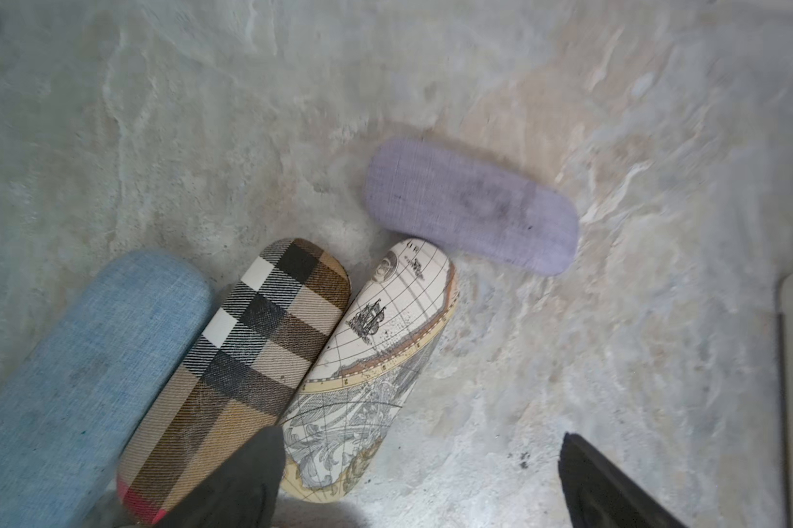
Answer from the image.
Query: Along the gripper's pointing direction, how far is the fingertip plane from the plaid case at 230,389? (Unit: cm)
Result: Approx. 6.2 centimeters.
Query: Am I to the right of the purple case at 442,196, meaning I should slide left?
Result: Nope.
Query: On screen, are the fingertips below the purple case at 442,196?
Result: Yep.
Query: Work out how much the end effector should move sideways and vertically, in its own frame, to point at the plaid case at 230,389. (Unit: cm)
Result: In the end effector's frame, pointing the fingers straight at the plaid case at 230,389 calls for a shift of 10.5 centimeters to the left and 5.2 centimeters down.
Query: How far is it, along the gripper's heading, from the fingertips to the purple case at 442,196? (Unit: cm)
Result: Still 14.8 centimeters.
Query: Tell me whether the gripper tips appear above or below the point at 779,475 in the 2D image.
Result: In the 2D image, the gripper tips are above the point at 779,475.
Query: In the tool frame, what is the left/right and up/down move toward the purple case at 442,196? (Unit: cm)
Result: Go 1.2 centimeters to the right and 2.1 centimeters up.
